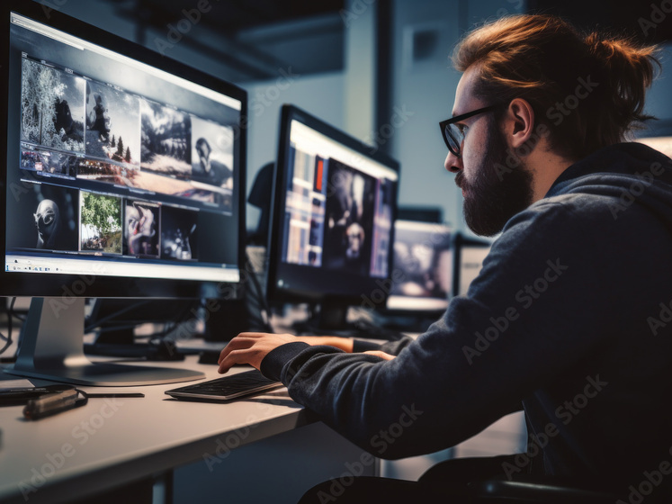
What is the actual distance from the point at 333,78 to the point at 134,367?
4.70 meters

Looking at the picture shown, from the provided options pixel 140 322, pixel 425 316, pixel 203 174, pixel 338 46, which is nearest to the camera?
pixel 203 174

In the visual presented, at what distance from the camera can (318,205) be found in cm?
150

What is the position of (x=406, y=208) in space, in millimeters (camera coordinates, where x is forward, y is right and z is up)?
(2768, 342, 215)

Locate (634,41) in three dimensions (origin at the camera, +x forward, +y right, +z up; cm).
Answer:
(123, 64, 45)

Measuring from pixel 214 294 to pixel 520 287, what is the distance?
64cm

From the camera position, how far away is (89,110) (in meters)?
0.84

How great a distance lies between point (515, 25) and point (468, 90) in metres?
0.15

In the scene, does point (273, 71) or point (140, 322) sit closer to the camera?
point (140, 322)

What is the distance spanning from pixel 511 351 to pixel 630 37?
0.94 m

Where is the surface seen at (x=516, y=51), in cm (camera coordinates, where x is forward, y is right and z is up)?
(100, 31, 35)

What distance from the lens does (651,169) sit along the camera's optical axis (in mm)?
763

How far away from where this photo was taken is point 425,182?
14.1 feet

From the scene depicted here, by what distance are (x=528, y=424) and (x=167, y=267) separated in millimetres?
664

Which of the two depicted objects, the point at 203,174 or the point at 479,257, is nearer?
the point at 203,174

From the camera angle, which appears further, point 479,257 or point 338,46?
point 338,46

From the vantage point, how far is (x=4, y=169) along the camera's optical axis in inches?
28.7

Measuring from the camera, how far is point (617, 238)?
0.67m

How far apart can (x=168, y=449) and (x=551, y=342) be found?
418 mm

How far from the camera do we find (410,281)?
2406 millimetres

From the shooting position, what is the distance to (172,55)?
5.82 meters

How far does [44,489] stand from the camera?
1.22ft

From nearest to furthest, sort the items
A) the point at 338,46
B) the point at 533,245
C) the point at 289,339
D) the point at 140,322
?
the point at 533,245 → the point at 289,339 → the point at 140,322 → the point at 338,46
